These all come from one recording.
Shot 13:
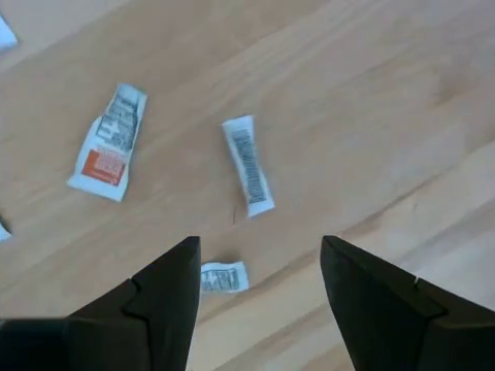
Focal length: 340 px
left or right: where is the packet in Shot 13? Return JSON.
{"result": "left"}
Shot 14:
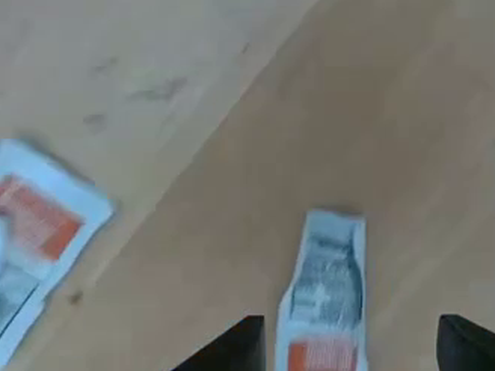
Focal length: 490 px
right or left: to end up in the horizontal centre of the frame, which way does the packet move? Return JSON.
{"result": "left"}
